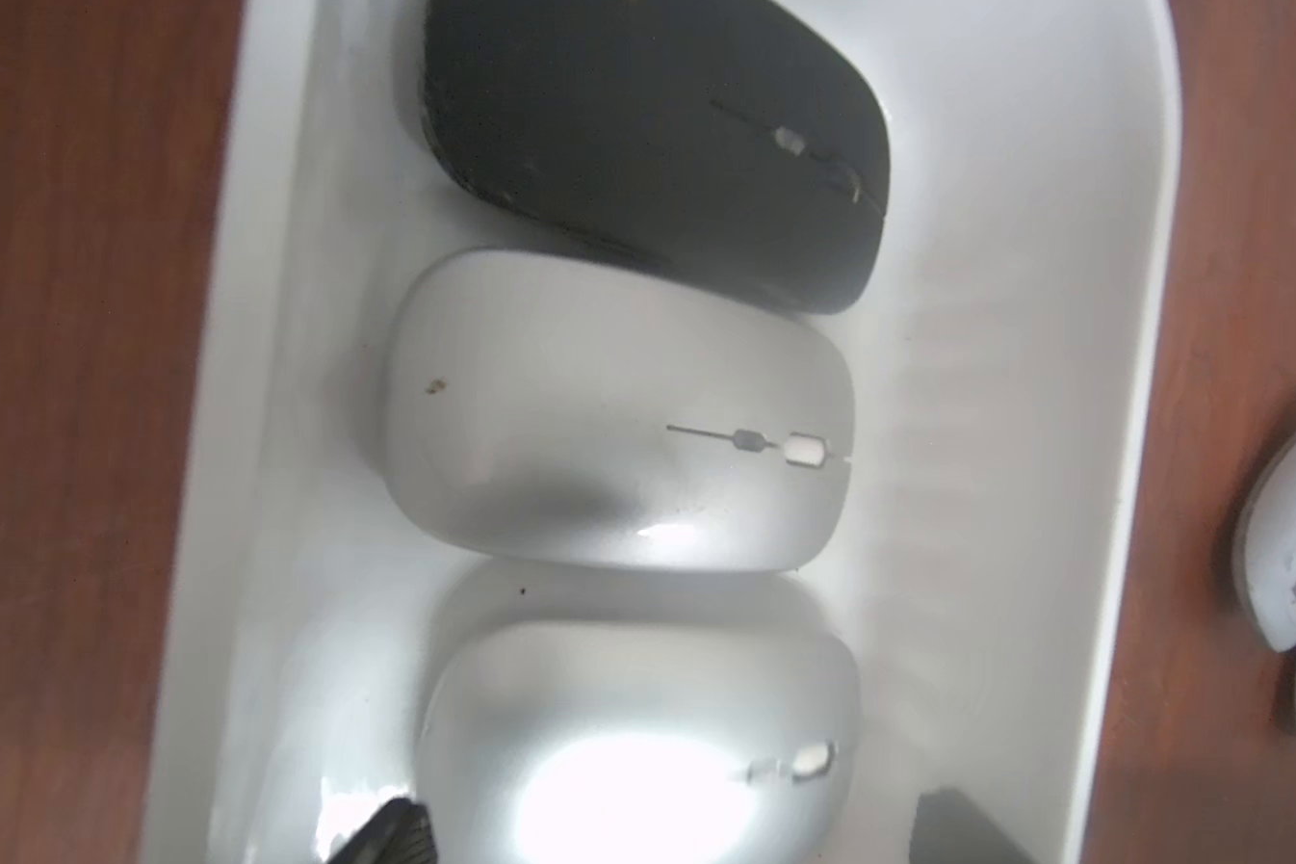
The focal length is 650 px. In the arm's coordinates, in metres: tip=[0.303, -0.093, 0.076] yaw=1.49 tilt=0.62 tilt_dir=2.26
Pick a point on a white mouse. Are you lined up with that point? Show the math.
White mouse: pixel (619, 419)
Going straight down, the gripper lands at: (595, 712)
Error right in the picture ≈ 0.005 m
Error up in the picture ≈ 0.054 m
Picture right, in the arm's axes = (cos(yaw), sin(yaw)) = (cos(1.49), sin(1.49)) = (0.081, 0.997)
Picture up, in the arm's axes = (-sin(yaw), cos(yaw)) = (-0.997, 0.081)
Move = error right × picture right + error up × picture up = 0.005 × (0.081, 0.997) + 0.054 × (-0.997, 0.081) = (-0.053, 0.009) m
Target = tip + move = (0.303, -0.093) + (-0.053, 0.009) = (0.250, -0.084) m
Length of the move = √((-0.053)² + 0.009²) = 0.054 m
Lined up (within 0.02 m)? 0.054 ≥ 0.02, so no
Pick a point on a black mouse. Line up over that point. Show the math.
Black mouse: pixel (638, 106)
Going straight down, the gripper lands at: (595, 712)
Error right in the picture ≈ 0.008 m
Error up in the picture ≈ 0.109 m
Picture right, in the arm's axes = (cos(yaw), sin(yaw)) = (cos(1.49), sin(1.49)) = (0.081, 0.997)
Picture up, in the arm's axes = (-sin(yaw), cos(yaw)) = (-0.997, 0.081)
Move = error right × picture right + error up × picture up = 0.008 × (0.081, 0.997) + 0.109 × (-0.997, 0.081) = (-0.108, 0.017) m
Target = tip + move = (0.303, -0.093) + (-0.108, 0.017) = (0.195, -0.076) m
Length of the move = √((-0.108)² + 0.017²) = 0.109 m
Already lined up (within 0.02 m)? 0.109 ≥ 0.02, so no
